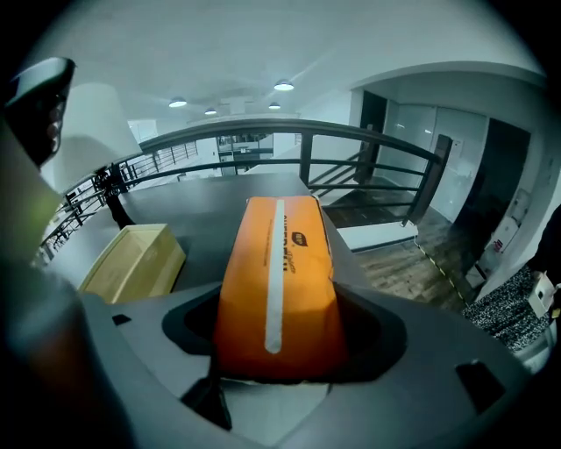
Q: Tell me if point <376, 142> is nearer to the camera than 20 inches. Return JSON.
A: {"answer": false}
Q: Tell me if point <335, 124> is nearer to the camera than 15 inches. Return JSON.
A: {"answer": false}
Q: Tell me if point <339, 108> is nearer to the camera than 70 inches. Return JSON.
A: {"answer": false}
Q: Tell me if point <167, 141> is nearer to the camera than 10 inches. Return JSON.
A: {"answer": false}
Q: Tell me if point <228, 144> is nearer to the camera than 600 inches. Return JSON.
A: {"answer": true}
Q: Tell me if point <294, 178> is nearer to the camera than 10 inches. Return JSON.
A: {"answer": false}
